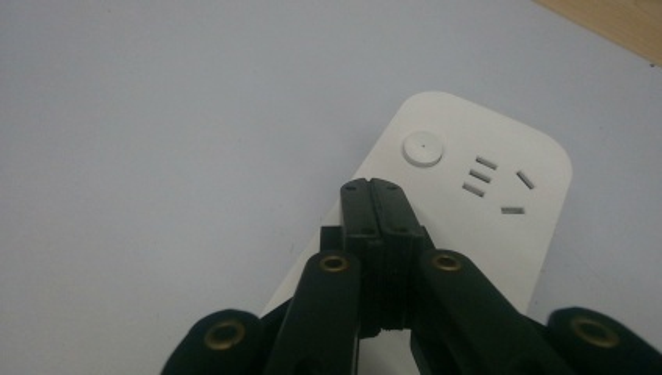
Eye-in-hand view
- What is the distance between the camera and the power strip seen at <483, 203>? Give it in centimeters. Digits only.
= 11.6
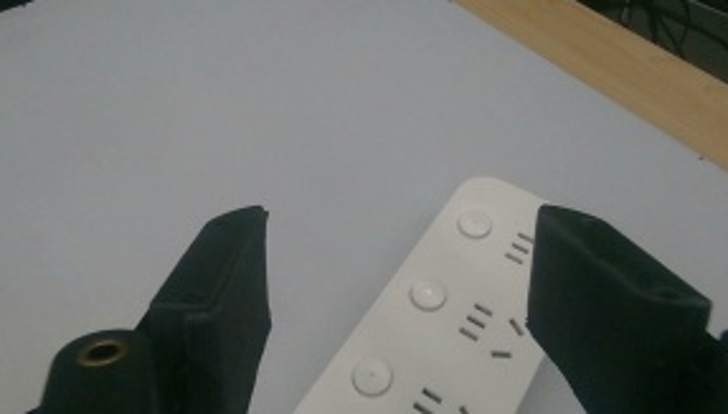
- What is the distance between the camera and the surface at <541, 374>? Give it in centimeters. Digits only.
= 24.5
